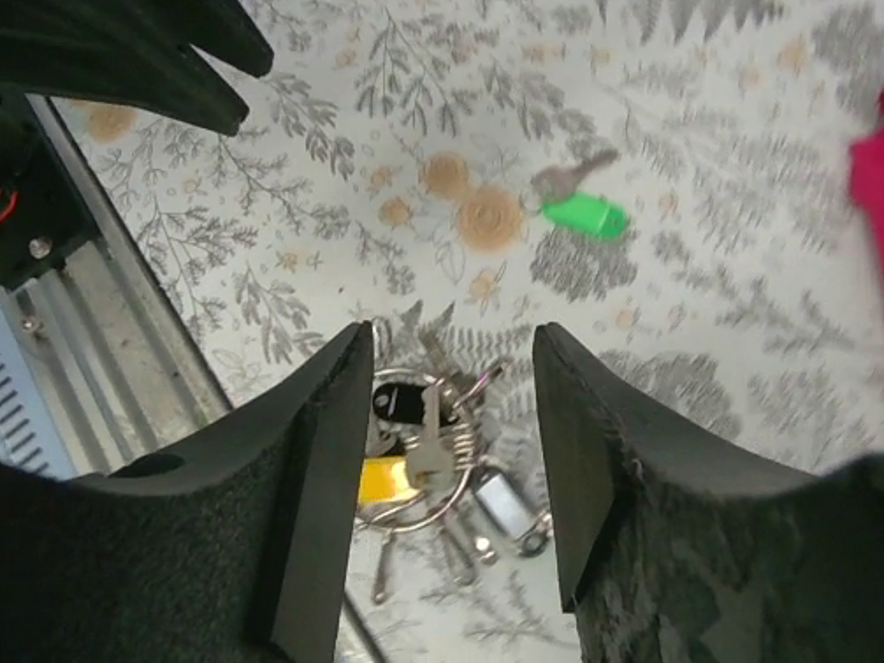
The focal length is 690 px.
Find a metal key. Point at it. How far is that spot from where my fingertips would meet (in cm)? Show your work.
Where the fingertips would meet: at (454, 335), depth ≈ 14.9 cm
Metal key: at (429, 465), depth ≈ 34.5 cm
Forward = object depth - fingertip depth = 34.5 - 14.9 = 19.6 cm
Right of the fingertips ≈ -1.3 cm
Down from the fingertips ≈ 9.0 cm
Straight-line distance = sqrt(forward^2 + right^2 + down^2) = sqrt(19.6^2 + (-1.3)^2 + 9.0^2) = 21.6 cm
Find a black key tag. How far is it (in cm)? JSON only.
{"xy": [399, 400], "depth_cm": 36.6}
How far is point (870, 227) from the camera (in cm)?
35.7
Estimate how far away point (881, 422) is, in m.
0.322
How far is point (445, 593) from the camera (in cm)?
33.1
